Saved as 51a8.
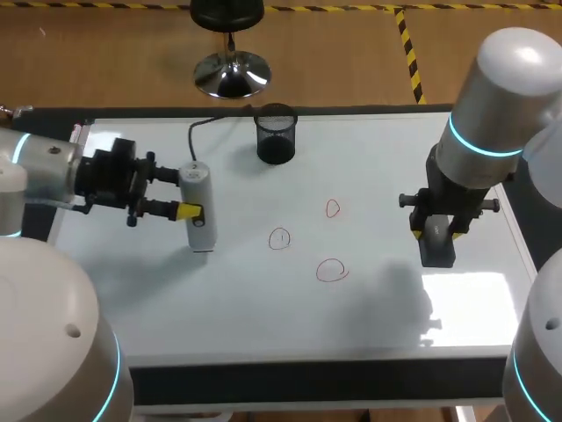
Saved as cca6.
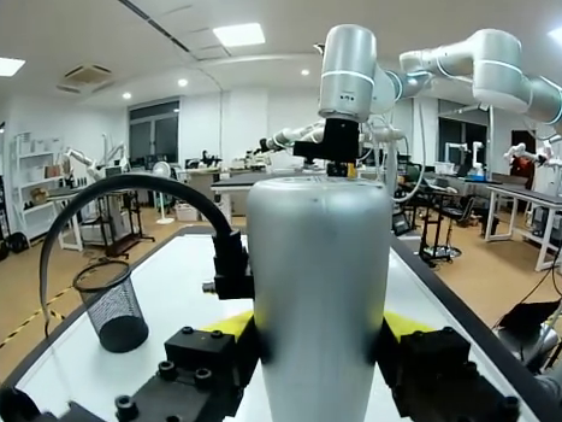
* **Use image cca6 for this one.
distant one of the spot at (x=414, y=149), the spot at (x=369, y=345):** spot at (x=414, y=149)
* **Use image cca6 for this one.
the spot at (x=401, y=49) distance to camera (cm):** 281
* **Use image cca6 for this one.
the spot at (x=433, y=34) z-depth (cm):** 216
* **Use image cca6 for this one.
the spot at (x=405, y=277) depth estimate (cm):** 43
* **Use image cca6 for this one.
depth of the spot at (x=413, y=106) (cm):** 467
